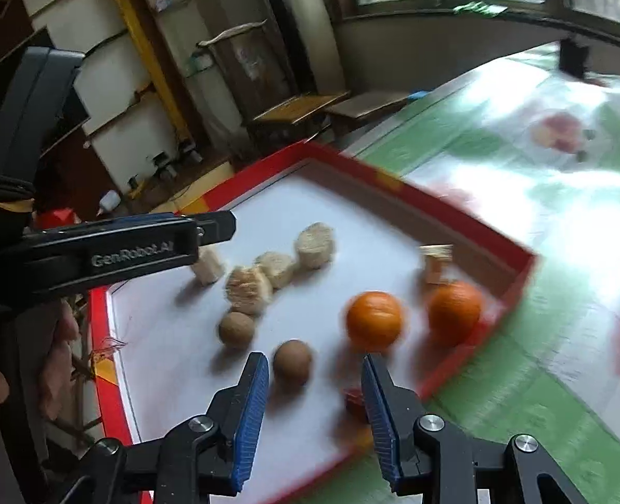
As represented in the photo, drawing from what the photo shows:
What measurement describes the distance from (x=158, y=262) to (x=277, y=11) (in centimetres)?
191.0

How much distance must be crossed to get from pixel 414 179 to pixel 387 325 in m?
0.185

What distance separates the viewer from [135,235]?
0.103 meters

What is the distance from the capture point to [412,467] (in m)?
0.060

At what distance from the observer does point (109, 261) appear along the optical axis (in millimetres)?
95

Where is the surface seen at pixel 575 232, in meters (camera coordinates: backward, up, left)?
(-0.191, 0.021, -0.211)

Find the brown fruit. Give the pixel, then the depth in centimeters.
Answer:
(292, 362), 15.1 centimeters

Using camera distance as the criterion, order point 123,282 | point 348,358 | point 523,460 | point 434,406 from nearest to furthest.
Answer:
point 523,460 < point 434,406 < point 348,358 < point 123,282

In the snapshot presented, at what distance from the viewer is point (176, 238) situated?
118 millimetres

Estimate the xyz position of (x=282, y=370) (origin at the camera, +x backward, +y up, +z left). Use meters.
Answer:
(-0.153, -0.060, 0.014)

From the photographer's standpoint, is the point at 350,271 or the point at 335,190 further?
the point at 335,190

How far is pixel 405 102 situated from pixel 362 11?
889 millimetres

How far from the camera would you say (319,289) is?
207mm

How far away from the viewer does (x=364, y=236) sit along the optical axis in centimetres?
23.5

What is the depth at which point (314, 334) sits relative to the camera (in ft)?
0.599

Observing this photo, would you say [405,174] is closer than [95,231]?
No

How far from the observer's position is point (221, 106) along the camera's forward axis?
1755 mm

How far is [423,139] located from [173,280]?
287mm
